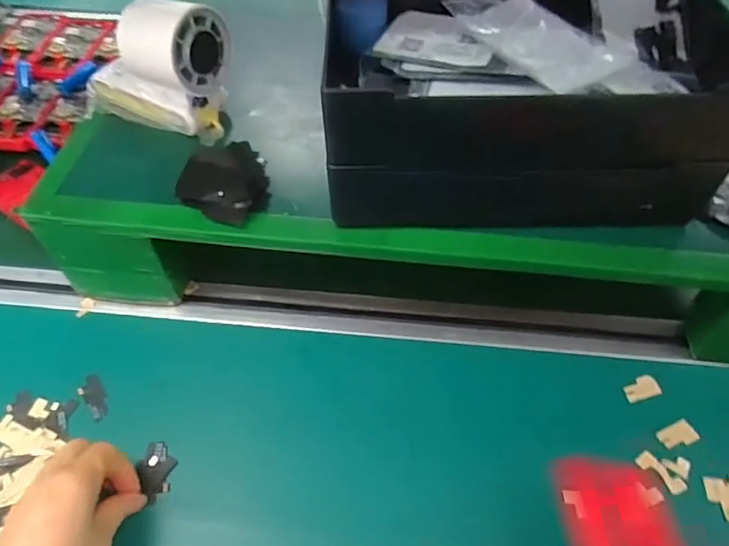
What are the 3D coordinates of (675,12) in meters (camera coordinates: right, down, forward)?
(0.214, -0.180, 0.382)

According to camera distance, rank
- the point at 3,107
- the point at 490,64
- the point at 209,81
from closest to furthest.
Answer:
the point at 490,64 < the point at 209,81 < the point at 3,107

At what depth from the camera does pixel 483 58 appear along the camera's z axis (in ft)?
1.197

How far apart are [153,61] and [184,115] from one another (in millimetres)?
52

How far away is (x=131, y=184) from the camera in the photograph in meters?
0.401

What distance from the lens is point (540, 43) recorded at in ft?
1.192

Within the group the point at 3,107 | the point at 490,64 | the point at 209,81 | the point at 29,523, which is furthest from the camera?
the point at 3,107

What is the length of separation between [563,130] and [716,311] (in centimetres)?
18.3

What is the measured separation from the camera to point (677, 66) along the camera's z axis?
0.377m

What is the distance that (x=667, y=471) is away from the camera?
38.4 centimetres

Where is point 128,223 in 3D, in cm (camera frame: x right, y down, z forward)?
(-16.7, -3.5, 39.2)

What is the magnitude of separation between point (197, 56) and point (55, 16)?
0.488 meters

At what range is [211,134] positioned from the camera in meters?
0.441

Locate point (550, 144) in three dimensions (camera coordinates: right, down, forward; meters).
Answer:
(0.129, -0.089, 0.382)

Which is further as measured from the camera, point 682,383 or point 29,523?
point 682,383

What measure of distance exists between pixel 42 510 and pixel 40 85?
0.516 metres

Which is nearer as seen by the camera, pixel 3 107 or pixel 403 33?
pixel 403 33

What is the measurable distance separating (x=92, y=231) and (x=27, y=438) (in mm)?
158

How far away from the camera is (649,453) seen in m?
0.392

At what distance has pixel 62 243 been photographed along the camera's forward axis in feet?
1.351

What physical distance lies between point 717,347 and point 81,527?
450mm

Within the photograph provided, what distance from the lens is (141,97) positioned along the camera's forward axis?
1.437ft

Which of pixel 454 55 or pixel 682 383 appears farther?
pixel 682 383
